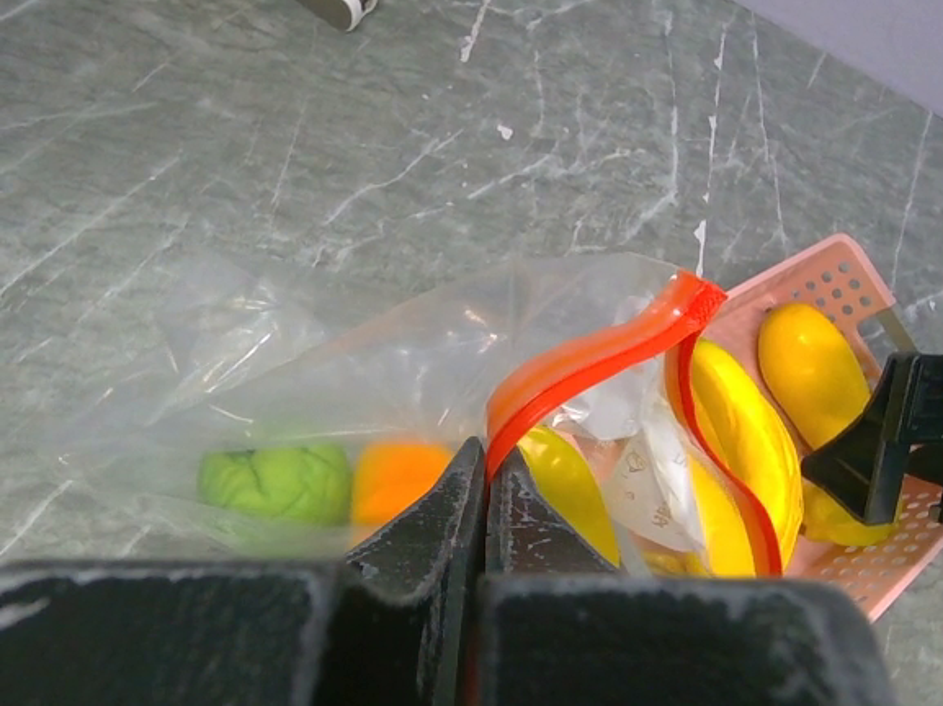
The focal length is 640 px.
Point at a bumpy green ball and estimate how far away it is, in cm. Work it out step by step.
Pixel: (299, 482)
Opposite edges: (198, 484), (350, 484)
Apparent size = 350 − 198 = 152 px
Actual size ≈ 8.2 cm
Depth = focal length × actual size / apparent size = 640 × 8.2 / 152 = 34.5 cm
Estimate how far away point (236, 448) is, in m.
0.344
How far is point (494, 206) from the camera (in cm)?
45.8
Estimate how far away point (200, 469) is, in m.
0.342
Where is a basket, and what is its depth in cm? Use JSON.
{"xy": [829, 277], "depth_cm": 49.3}
